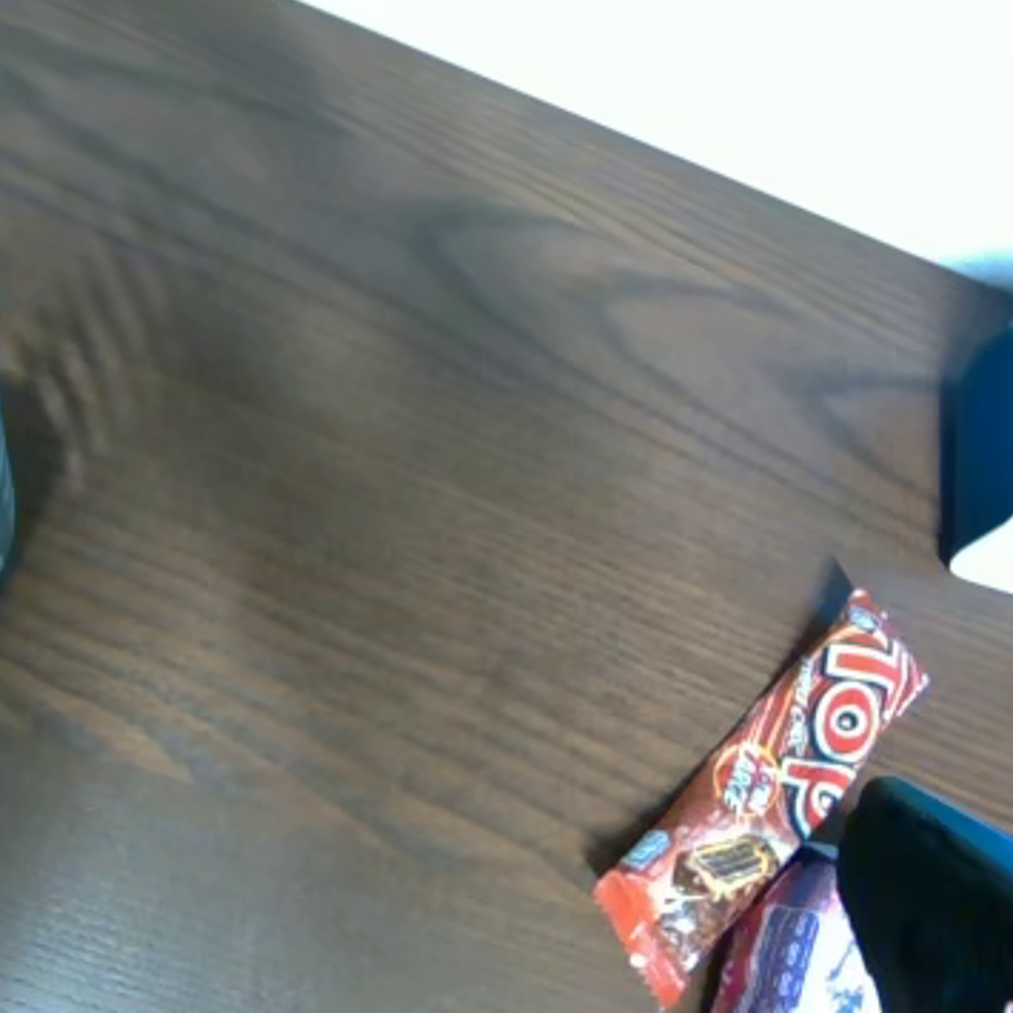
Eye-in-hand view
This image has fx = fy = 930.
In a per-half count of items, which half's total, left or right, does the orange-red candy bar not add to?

left

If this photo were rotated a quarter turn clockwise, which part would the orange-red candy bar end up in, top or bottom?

bottom

